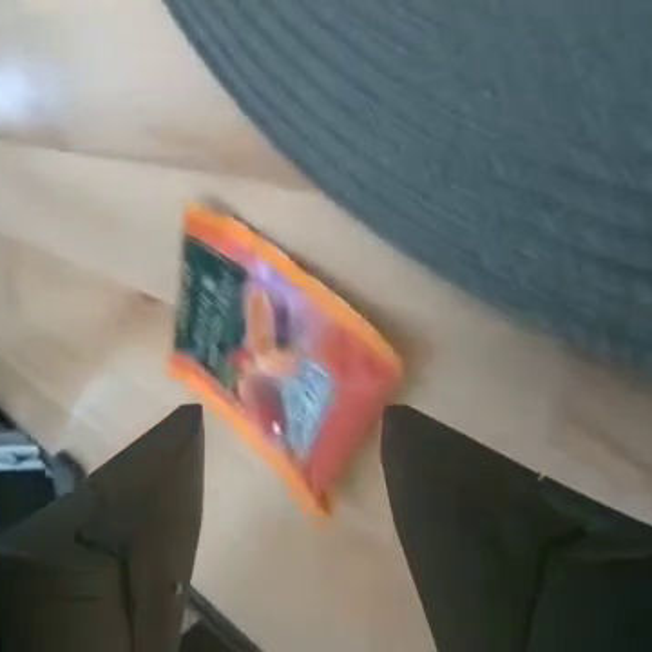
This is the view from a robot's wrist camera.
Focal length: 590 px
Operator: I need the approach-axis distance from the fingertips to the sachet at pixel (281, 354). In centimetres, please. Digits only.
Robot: 4.8
